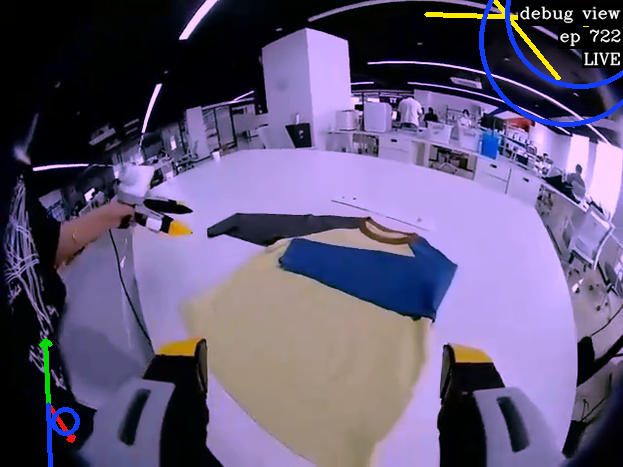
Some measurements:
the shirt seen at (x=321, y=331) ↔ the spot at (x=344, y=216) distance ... 317 mm.
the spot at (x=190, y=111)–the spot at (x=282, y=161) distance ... 6024 mm.
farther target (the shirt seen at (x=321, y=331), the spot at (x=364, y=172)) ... The spot at (x=364, y=172).
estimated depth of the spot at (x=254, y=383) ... 201 mm.
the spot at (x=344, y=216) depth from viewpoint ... 507 mm.
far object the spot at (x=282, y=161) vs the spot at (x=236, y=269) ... The spot at (x=282, y=161).
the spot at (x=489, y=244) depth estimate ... 378 mm.
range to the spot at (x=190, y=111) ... 4148 mm.
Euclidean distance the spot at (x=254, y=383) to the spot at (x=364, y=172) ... 814 mm.
